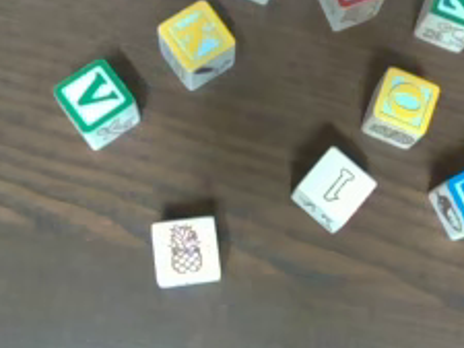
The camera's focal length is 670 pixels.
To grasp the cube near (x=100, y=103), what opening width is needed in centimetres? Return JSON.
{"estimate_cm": 3.0}
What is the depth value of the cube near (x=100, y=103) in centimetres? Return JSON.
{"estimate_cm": 33.2}
